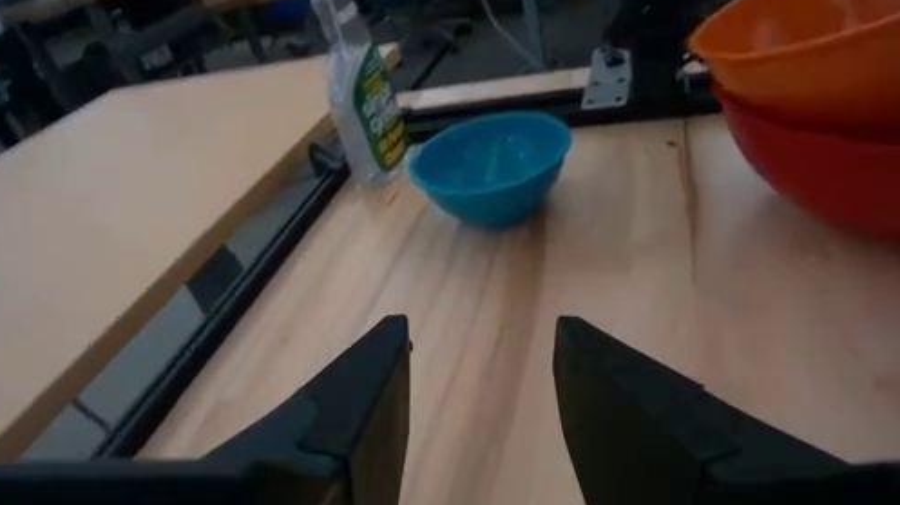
The sideways correction needed to align the end effector with the orange bowl at (870, 40) is 22 cm to the right.
The along-axis distance from the fingertips to the orange bowl at (870, 40) works out to 24 cm.
From the wrist cam's viewpoint, getting the tool on the orange bowl at (870, 40) means going up.
